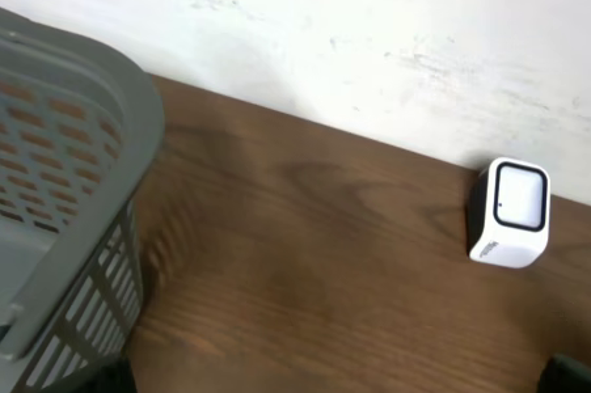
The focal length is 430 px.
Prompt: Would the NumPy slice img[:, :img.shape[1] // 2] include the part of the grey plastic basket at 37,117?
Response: yes

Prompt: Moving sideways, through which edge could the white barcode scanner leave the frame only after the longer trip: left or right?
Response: left

